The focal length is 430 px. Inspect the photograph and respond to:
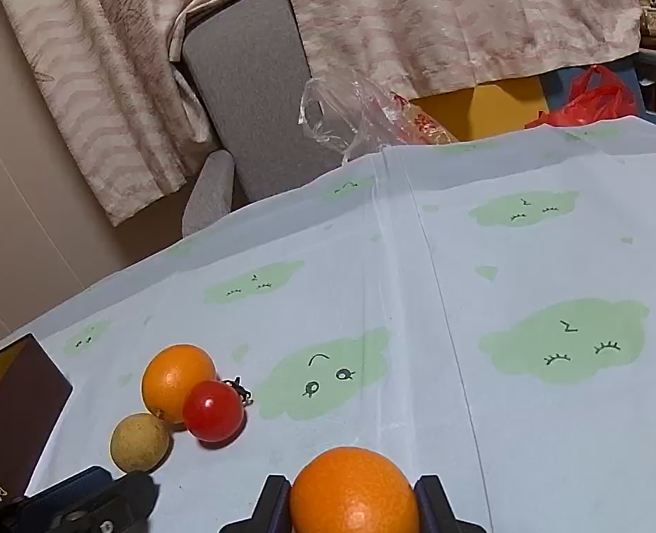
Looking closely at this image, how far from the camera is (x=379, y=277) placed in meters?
0.23

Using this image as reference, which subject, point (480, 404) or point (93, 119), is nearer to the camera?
point (480, 404)

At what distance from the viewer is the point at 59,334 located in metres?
0.39

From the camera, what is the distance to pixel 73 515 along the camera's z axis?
0.11 metres

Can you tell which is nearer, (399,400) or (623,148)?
(399,400)

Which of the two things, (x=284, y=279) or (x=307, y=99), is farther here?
(x=307, y=99)

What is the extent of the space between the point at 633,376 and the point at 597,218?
124mm

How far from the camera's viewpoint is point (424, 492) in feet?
0.32

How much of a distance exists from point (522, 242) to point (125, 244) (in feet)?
4.16

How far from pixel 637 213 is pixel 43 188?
4.641 ft

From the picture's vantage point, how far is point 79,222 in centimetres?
118.9

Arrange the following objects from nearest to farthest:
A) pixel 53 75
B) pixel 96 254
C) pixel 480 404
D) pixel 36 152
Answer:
pixel 480 404 < pixel 53 75 < pixel 36 152 < pixel 96 254

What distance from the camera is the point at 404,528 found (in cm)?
9.0

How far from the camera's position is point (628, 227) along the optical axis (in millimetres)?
198

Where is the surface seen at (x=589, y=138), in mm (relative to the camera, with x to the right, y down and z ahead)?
(226, -129, 323)

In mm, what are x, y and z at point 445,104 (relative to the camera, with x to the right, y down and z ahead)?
(258, -387, 921)

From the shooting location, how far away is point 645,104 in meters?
1.02

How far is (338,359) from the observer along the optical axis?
0.19 m

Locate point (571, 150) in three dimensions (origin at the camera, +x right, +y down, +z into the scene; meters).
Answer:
(0.195, -0.108, 0.307)

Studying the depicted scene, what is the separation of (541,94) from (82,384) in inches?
42.86

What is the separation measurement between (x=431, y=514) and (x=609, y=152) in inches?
12.80

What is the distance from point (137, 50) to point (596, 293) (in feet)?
3.43

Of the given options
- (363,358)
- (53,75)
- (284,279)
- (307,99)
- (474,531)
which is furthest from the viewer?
(53,75)
